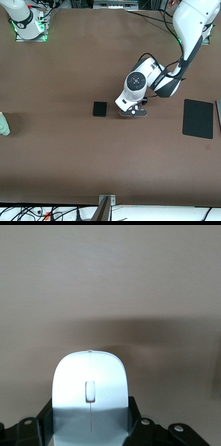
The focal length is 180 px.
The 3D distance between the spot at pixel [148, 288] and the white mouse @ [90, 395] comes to 0.120 metres.
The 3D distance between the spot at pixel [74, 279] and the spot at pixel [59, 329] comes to 0.057 metres.
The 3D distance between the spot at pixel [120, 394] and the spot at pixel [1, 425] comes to 0.082 metres.
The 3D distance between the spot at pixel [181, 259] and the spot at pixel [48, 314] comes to 0.147 metres.
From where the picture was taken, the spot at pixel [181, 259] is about 0.178 metres away.
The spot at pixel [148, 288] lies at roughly 0.185 metres from the camera.
